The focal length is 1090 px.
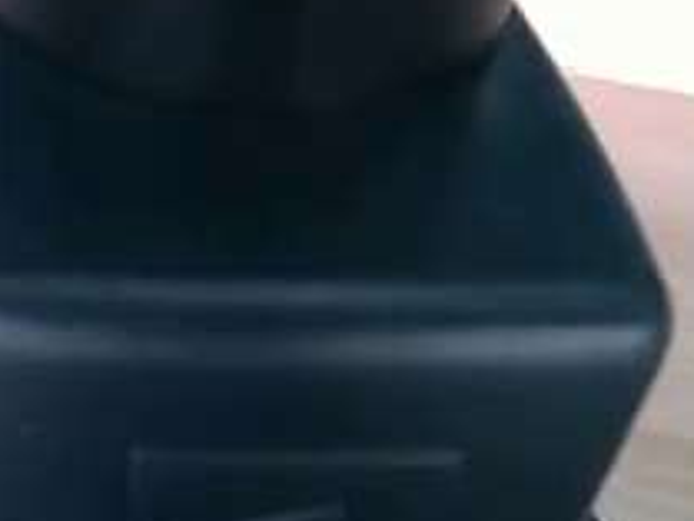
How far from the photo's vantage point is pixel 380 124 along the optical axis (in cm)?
6.6

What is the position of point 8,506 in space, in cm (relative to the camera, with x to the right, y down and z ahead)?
(-1.8, 1.3, 5.7)

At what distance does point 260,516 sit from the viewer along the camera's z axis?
0.198ft

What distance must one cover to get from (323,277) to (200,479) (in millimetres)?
13

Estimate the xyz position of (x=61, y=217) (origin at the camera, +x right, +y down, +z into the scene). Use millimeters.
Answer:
(-15, -2, 55)

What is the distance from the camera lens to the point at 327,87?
0.06m

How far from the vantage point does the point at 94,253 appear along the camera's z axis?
0.177ft

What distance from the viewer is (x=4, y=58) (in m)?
0.07

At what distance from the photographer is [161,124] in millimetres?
62

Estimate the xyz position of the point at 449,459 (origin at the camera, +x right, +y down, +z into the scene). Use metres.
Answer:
(0.005, 0.011, 0.060)

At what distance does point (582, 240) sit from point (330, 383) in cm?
1.6

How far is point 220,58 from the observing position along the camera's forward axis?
61 mm

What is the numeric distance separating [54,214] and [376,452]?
21 millimetres

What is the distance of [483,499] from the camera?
0.06 m

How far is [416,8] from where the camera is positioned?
6.4 centimetres
